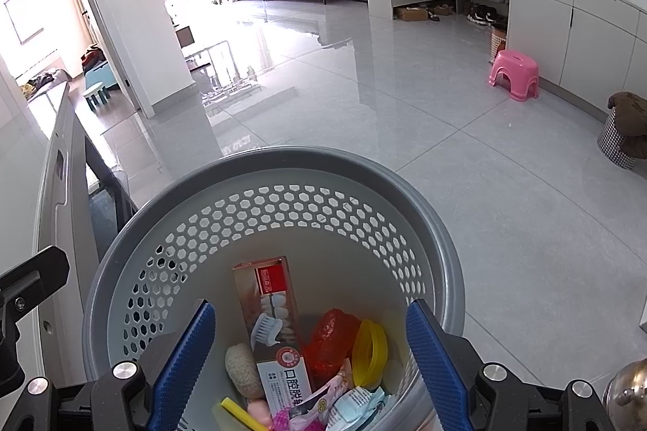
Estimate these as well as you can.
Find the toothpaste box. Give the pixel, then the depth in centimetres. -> 272,329, 31.5 cm
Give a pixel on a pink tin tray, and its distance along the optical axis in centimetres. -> Not in the image
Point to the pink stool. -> 515,73
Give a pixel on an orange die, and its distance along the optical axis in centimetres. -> Not in view
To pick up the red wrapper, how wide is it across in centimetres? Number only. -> 4.7
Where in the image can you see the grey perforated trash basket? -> 441,234
